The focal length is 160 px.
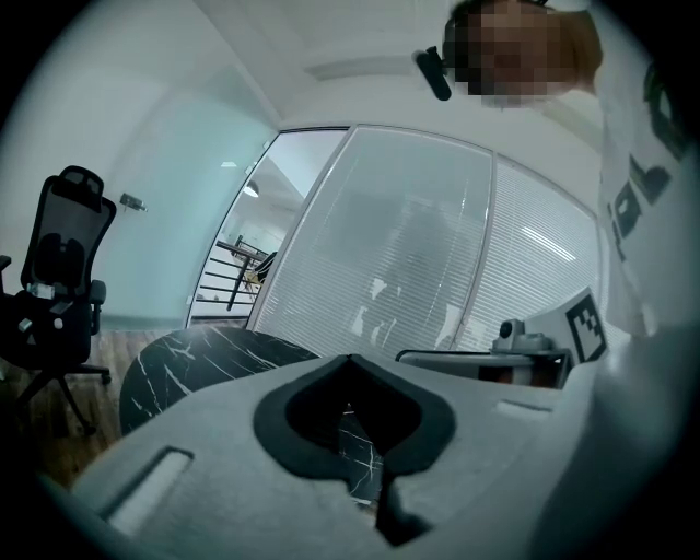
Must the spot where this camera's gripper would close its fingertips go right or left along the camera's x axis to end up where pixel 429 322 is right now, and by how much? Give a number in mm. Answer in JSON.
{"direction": "right", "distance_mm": 389}

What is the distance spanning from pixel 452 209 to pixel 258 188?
11.468 feet

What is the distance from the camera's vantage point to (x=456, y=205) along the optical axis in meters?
0.82

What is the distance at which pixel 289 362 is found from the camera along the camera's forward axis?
25.12 inches

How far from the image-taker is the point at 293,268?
3.301ft

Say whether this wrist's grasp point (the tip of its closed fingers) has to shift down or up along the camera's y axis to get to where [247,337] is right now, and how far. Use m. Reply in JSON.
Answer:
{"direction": "down", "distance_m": 0.220}

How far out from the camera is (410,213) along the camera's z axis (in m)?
0.89

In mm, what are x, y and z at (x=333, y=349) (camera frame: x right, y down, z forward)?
(-90, 391, 851)

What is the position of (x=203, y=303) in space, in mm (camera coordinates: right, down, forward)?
(-1920, 343, 1751)

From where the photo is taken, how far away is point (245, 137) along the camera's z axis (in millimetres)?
1144

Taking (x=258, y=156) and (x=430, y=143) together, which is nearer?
(x=430, y=143)

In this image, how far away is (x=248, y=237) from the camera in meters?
2.83

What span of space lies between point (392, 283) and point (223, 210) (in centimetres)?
168.6

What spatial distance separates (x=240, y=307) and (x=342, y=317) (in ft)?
7.24

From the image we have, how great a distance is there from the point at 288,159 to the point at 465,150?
1974 mm

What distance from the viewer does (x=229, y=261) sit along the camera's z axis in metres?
1.91

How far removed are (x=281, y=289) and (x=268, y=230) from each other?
2.28 m

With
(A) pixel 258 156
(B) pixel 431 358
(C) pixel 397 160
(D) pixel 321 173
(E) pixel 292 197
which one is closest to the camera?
(B) pixel 431 358

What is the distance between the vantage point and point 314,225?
3.371ft

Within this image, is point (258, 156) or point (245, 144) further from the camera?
point (258, 156)

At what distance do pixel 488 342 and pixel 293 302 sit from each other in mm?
1099

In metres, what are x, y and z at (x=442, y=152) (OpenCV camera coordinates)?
(0.652, -0.880, 0.904)

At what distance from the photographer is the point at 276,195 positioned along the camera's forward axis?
9.424 feet

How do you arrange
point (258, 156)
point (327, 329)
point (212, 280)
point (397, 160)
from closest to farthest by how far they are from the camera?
point (327, 329) → point (397, 160) → point (258, 156) → point (212, 280)

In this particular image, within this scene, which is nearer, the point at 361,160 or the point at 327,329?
the point at 327,329

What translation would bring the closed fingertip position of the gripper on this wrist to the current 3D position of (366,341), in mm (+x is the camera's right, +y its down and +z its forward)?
(82, 279, 707)

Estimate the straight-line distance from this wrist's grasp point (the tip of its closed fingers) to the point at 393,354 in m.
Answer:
0.77
